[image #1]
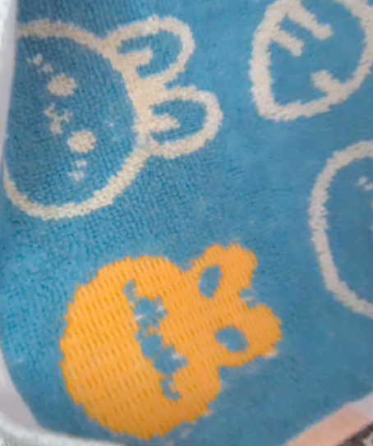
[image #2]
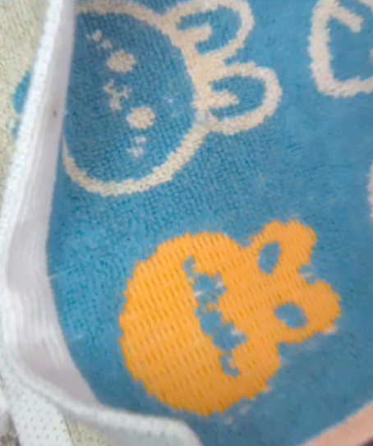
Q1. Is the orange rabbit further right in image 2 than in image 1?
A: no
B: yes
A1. B

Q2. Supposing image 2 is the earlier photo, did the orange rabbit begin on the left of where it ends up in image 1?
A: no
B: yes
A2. A

